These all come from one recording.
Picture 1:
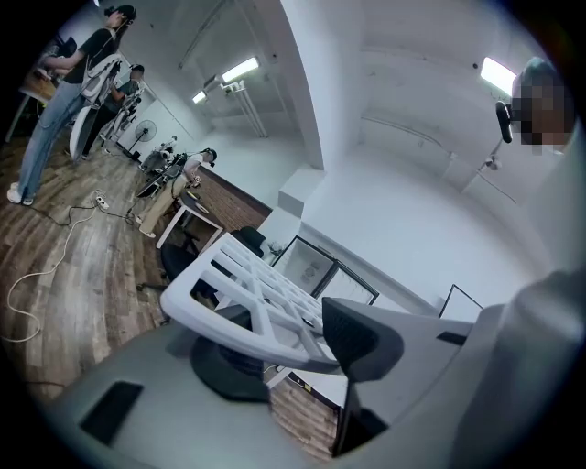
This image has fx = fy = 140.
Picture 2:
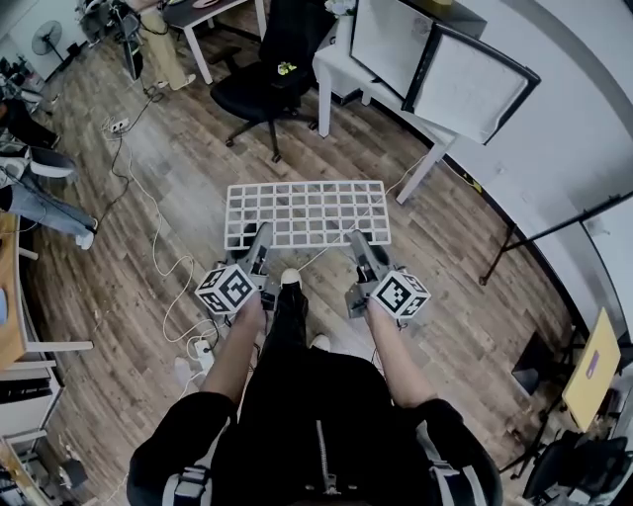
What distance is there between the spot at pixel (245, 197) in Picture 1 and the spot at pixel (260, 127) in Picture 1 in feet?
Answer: 5.1 feet.
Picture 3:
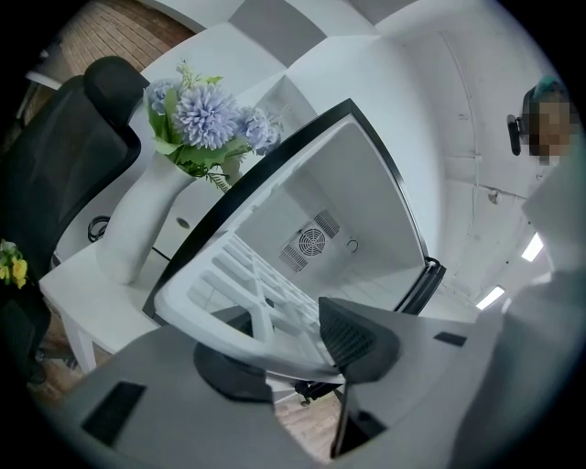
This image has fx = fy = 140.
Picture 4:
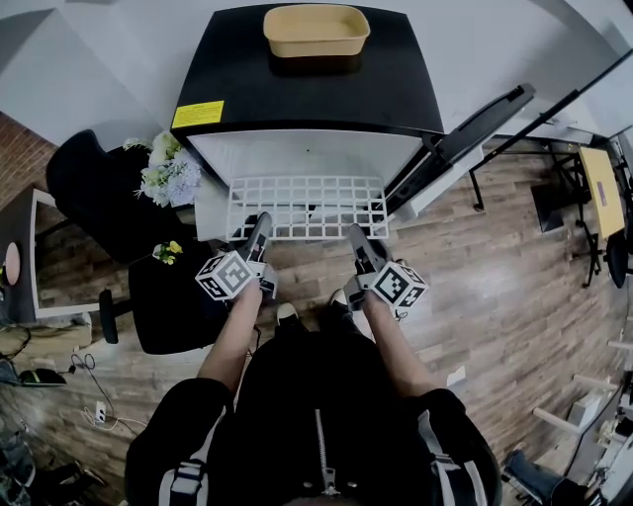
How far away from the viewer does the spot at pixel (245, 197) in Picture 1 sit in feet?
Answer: 7.2 feet.
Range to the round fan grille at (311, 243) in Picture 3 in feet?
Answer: 1.3 feet.
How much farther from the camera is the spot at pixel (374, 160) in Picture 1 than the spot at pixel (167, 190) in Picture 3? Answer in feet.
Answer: 4.6 feet.
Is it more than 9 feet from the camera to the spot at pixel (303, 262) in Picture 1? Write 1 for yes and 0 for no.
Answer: 0
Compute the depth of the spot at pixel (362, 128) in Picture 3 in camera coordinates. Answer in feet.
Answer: 0.5 feet.
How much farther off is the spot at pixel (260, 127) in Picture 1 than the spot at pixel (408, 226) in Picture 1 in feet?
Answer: 4.1 feet.
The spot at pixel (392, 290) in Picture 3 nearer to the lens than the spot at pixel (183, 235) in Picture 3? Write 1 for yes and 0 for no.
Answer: 1
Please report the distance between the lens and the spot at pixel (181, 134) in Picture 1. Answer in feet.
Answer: 9.0 feet.
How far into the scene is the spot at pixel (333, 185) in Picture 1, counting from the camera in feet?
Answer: 5.1 feet.
